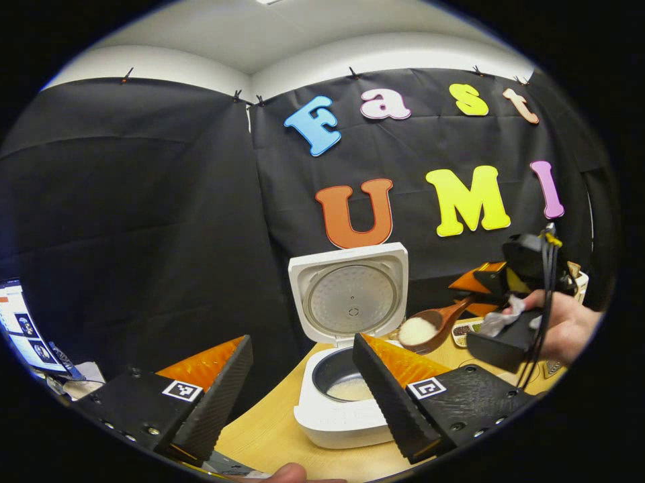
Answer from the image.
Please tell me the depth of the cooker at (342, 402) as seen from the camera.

10.5 in.

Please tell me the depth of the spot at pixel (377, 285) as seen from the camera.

15.9 in.

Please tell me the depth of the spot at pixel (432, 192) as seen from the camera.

28.6 in.

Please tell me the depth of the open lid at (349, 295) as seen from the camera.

16.4 in.

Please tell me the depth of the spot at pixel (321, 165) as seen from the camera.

34.0 in.

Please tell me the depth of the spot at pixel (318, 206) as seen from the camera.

34.6 in.

